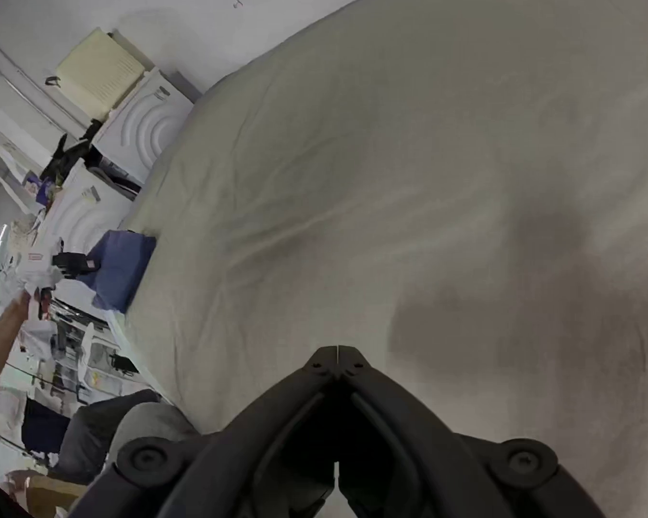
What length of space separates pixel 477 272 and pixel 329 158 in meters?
0.187

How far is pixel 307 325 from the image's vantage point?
199mm

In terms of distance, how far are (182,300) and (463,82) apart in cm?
41.4

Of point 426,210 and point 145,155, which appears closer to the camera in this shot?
point 426,210

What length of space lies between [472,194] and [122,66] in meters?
1.771

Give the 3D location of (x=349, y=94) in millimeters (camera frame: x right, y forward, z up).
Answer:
(31, 305, 210)

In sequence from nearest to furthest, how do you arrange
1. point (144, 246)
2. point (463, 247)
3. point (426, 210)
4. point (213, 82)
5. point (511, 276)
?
point (511, 276) < point (463, 247) < point (426, 210) < point (144, 246) < point (213, 82)

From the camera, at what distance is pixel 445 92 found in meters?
0.210

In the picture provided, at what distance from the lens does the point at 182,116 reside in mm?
1209

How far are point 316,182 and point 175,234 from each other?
321 mm

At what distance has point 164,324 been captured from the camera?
34.3cm

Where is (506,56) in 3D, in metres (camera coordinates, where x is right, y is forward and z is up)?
(0.182, 0.179, 0.198)

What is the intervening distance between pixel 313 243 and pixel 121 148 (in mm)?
1300

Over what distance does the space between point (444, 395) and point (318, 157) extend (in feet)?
0.812

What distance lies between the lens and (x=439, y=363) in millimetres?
134

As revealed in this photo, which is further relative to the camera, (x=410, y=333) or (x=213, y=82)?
(x=213, y=82)

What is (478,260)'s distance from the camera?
142mm

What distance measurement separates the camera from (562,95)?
13.2 centimetres

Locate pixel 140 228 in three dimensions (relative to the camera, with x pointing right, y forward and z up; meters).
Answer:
(-0.517, 0.657, 0.072)

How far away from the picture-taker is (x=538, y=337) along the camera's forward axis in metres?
0.107

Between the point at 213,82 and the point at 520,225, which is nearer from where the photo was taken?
the point at 520,225

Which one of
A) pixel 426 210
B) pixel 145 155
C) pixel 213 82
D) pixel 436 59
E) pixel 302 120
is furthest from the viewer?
pixel 213 82

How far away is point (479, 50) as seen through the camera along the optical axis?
205mm
